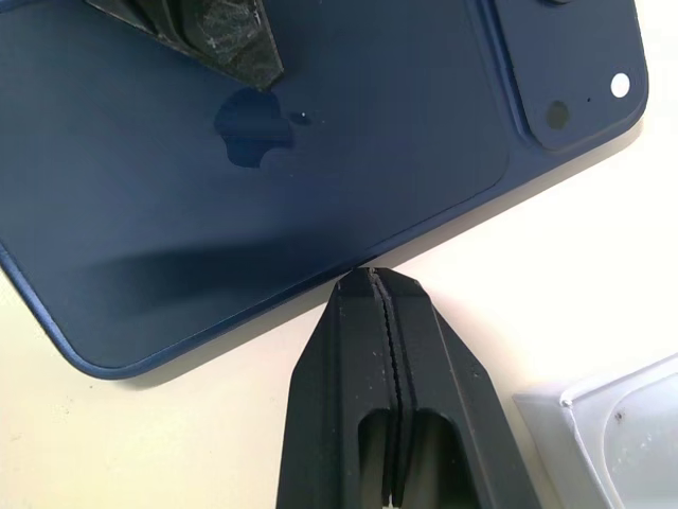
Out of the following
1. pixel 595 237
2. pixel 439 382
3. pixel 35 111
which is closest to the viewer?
pixel 439 382

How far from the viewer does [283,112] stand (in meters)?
0.09

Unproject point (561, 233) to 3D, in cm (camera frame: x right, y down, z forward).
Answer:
(6.3, -0.6, 11.4)

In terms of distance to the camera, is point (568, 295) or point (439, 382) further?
point (568, 295)

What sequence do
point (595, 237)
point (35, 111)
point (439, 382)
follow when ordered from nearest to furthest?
1. point (439, 382)
2. point (35, 111)
3. point (595, 237)

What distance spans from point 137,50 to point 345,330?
7.0 centimetres

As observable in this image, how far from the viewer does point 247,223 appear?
9.1 cm

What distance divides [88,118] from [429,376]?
0.273ft

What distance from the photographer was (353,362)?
0.06 metres

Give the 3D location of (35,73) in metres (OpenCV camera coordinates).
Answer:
(-0.060, -0.036, 0.083)

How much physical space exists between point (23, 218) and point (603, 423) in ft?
0.42

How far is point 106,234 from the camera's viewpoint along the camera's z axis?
0.283 feet

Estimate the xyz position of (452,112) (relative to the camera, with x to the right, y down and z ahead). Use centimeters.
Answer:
(2.9, -3.4, 10.0)

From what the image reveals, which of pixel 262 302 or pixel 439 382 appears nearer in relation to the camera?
pixel 439 382

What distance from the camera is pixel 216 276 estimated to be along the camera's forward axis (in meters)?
0.09

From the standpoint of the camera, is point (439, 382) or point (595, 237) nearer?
point (439, 382)

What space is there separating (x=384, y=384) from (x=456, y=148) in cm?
6.3

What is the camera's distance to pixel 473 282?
0.11 meters

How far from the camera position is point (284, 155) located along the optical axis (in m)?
0.09

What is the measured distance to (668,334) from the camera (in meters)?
0.12

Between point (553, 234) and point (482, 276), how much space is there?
0.02m

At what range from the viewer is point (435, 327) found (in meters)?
0.07

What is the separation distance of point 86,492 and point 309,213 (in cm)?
8.4
